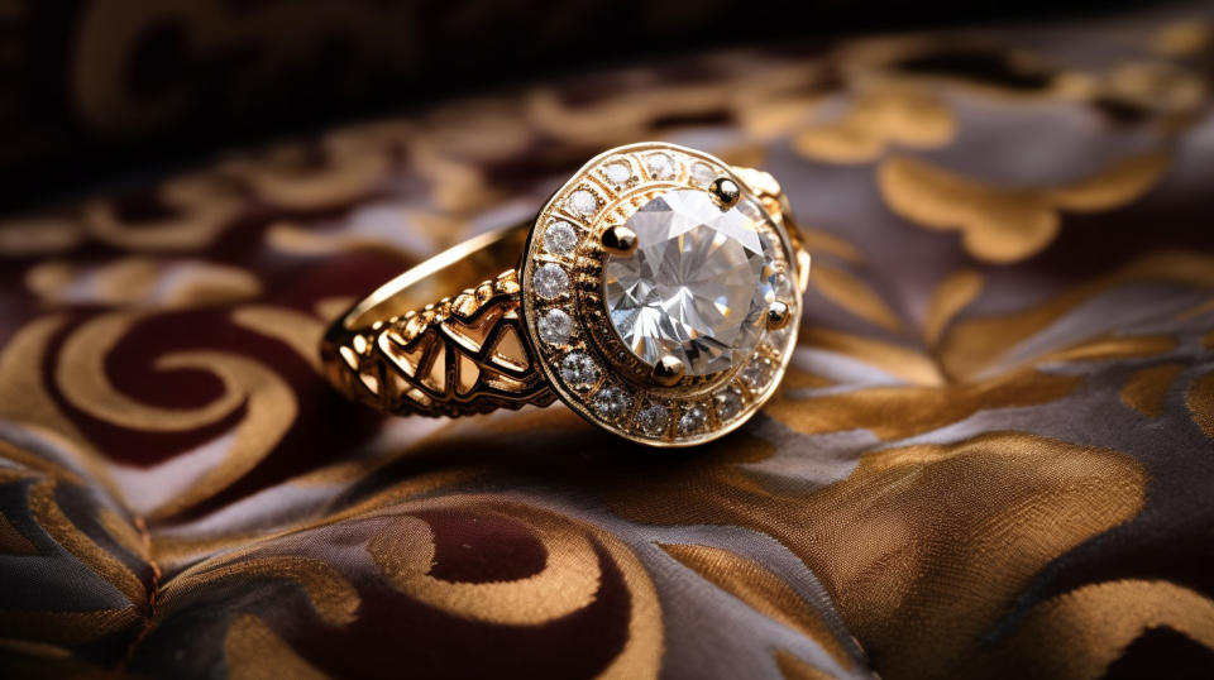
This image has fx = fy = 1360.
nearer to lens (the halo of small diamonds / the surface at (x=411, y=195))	the halo of small diamonds
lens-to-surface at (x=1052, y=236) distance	3in
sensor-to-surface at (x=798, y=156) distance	3in
